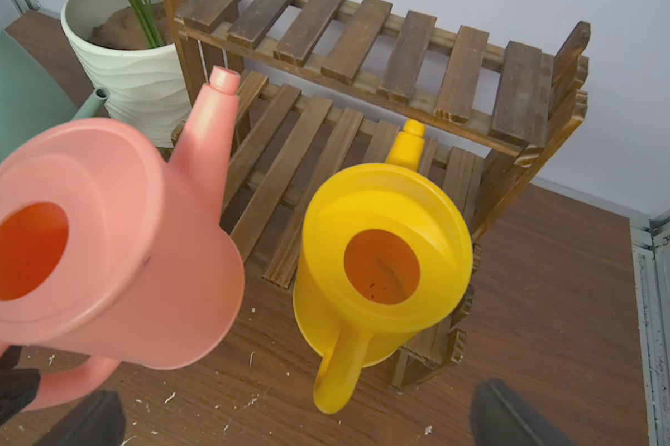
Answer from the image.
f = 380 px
**On the wrist camera, does the arm need to shift up or down to be pointed dead at the pink spout near (201, 152)?**
Up.

**So is the yellow can near (380, 240) left of the fingers, or right of them?**
Right, judging by the image.

**Is the pink spout near (201, 152) found on the right side of the jaws from the camera's view? (Y/N)**
N

**How far must I push the gripper forward so the fingertips line up with the pink spout near (201, 152), in millimeters? A rough figure will do.**
Looks like 128 millimeters.

